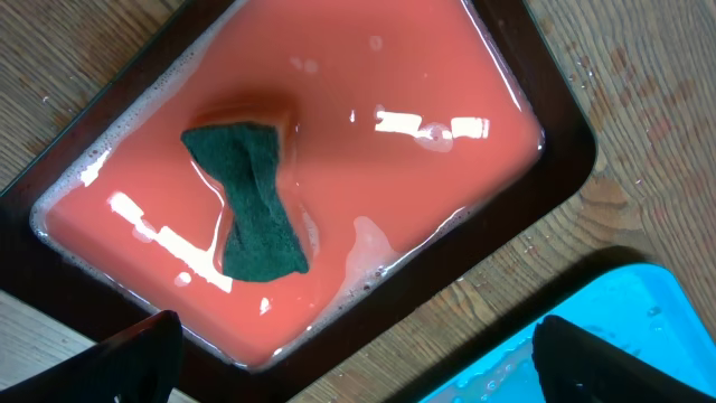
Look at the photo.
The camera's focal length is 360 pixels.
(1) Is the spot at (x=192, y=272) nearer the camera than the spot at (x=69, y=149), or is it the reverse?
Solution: The spot at (x=69, y=149).
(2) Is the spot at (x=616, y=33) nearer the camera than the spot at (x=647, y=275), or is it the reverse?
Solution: The spot at (x=616, y=33).
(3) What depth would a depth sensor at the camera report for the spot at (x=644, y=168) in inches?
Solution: 9.5 inches.
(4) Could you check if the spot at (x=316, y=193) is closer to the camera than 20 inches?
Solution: Yes.
